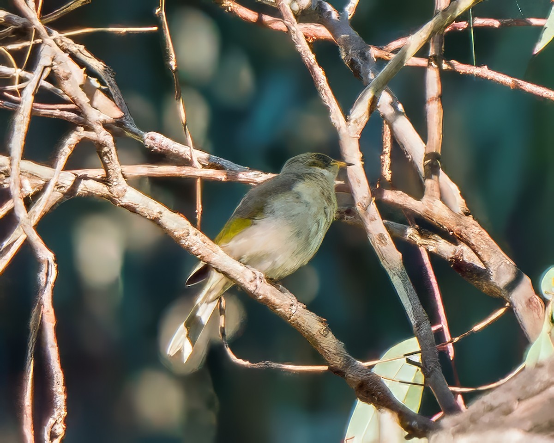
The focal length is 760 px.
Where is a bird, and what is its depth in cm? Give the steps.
Location: (266, 236)
Edges: (166, 352), (334, 161)
Size in the image = sqrt((334 - 166)^2 + (352 - 161)^2) = 254 px
Actual size ≈ 13.5 cm
Depth = focal length * actual size / size in the image = 760 * 13.5 / 254 = 40.4 cm
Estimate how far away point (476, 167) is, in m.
0.44
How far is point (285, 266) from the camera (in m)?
0.40
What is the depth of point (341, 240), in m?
0.46
